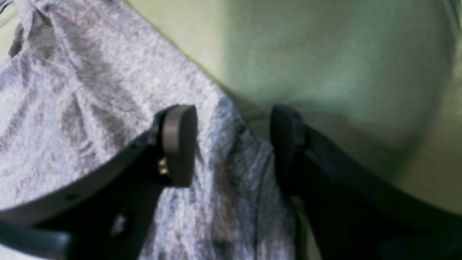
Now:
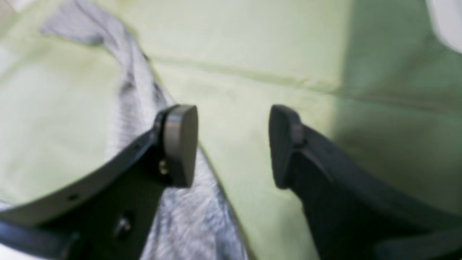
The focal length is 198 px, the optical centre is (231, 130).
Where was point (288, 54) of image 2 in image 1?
out of view
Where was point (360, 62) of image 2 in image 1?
out of view
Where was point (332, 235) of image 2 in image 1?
on the gripper
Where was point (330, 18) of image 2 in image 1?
out of view
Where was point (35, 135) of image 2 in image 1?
out of view
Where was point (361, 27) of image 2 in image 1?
out of view
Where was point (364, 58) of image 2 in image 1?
out of view
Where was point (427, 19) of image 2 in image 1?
out of view
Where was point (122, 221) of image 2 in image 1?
on the gripper
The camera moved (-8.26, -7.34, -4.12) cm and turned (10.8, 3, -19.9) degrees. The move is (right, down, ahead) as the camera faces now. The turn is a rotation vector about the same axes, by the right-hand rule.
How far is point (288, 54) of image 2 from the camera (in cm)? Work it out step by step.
Match in image 1: out of view, so can't triangulate
Depth ≈ 24.5 cm
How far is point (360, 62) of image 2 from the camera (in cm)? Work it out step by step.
Match in image 1: out of view, so can't triangulate
Depth ≈ 22.6 cm
